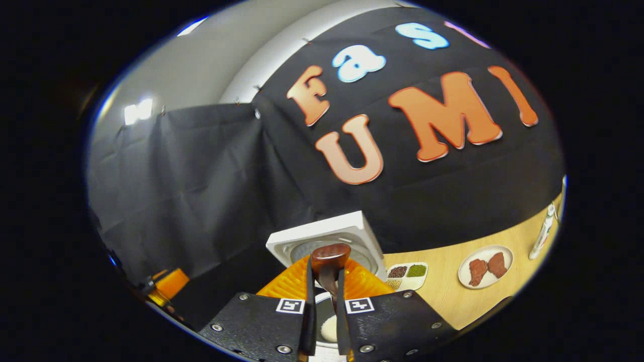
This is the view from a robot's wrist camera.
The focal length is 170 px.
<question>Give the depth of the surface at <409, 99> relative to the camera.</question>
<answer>Approximately 45.1 cm.</answer>
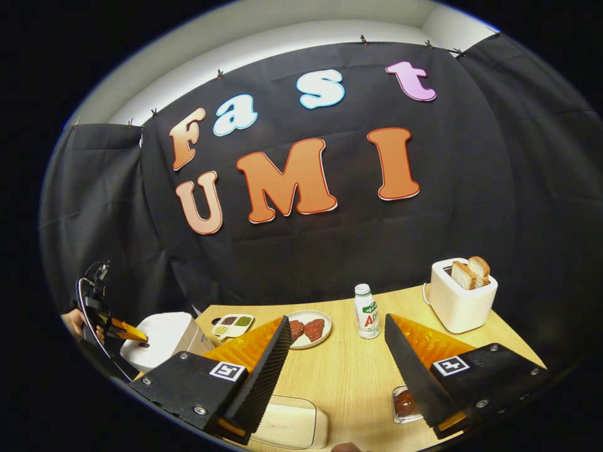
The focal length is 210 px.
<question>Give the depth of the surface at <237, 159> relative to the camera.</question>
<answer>Approximately 78.4 cm.</answer>
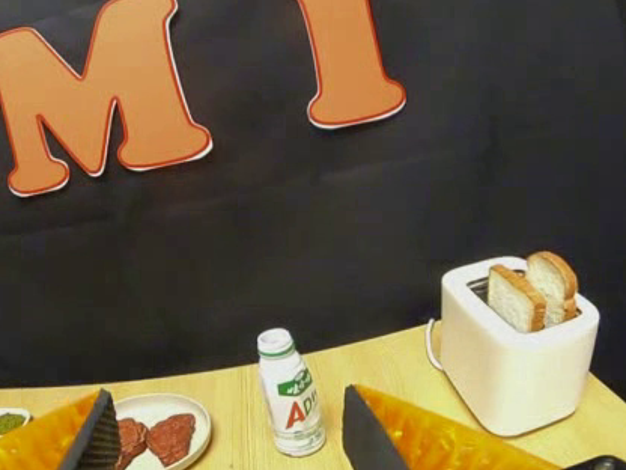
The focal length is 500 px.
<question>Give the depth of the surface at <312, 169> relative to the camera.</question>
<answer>Approximately 78.2 cm.</answer>
